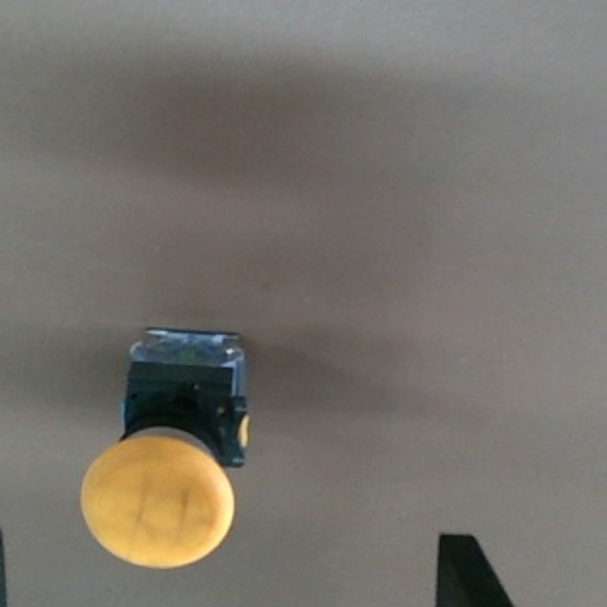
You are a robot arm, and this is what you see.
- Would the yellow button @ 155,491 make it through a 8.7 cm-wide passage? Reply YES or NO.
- YES
